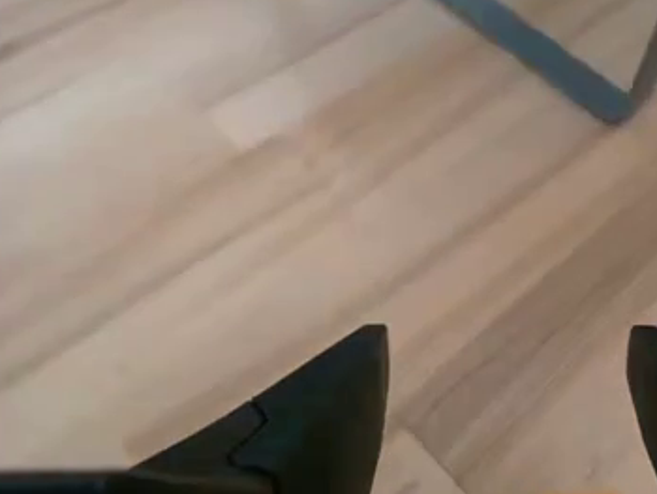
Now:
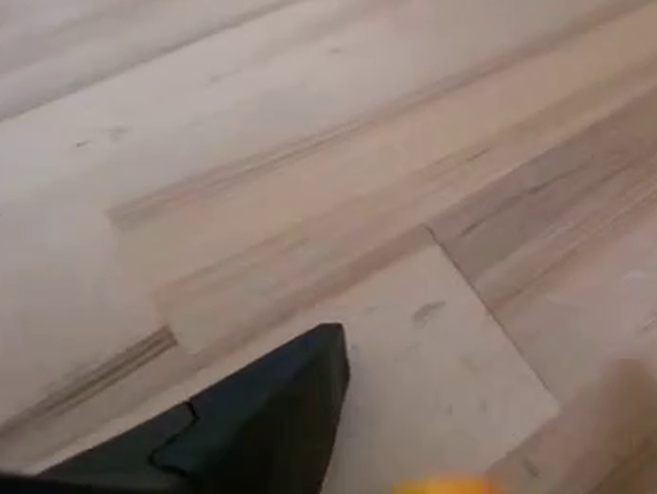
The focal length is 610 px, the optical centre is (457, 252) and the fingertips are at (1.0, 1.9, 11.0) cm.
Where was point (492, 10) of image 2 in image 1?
[429, 201]
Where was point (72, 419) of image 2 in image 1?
out of view
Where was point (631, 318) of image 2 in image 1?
[576, 469]
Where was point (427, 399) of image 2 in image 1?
out of view
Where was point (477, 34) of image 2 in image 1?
[418, 227]
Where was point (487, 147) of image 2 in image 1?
[435, 333]
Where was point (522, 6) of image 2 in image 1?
[454, 194]
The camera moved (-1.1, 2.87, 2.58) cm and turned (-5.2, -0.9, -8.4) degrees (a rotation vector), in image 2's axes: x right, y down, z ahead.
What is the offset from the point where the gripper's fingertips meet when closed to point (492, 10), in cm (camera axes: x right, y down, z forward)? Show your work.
In image 1: (429, 201)
Lens distortion: small
Corrected for the turn = (429, 201) rotated by (5.2, 0.9, 8.4) degrees = (450, 142)
Shift in y = 142 − 10 = 132 px
Pixels from centre = 142 − 252 = -110 px
Depth = (focal length × move down − pixels from centre × move ahead) ÷ shift = (610 × 2.87 − (-110) × 2.58) ÷ 132 = (1750.7 − (-283.8)) ÷ 132 = 2034.5 ÷ 132 = 15.4 cm
Right of the camera = (x − centre x) × depth ÷ focal length = (492 − 457) × 15.4 ÷ 610 = 0.9 cm
Down from the camera = (y − centre y) × depth ÷ focal length = (10 − 252) × 15.4 ÷ 610 = -6.1 cm
Offset = (right, down, depth) − fingertips = (0.9, -6.1, 15.4) − (1.0, 1.9, 11.0) = (-0.1, -8.0, 4.4) cm
Between the fingers? no
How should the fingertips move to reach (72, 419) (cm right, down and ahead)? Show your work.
In image 1: out of view, so can't triangulate
Depth by eye ≈ 10.4 cm
Right of the camera = (x − centre x) × depth ÷ focal length = (72 − 457) × 10.4 ÷ 610 = -6.6 cm
Down from the camera = (y − centre y) × depth ÷ focal length = (419 − 252) × 10.4 ÷ 610 = 2.8 cm
Offset = (right, down, depth) − fingertips = (-6.6, 2.8, 10.4) − (1.0, 1.9, 11.0) = (-7.6, 0.9, -0.6) cm
Between the fingers? no
